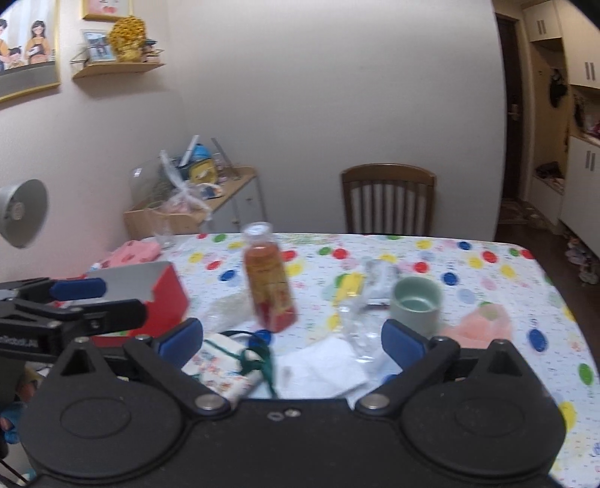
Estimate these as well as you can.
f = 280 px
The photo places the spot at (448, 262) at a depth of 57.3 centimetres.
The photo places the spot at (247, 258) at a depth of 42.5 centimetres.
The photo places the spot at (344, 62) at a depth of 102.9 centimetres.
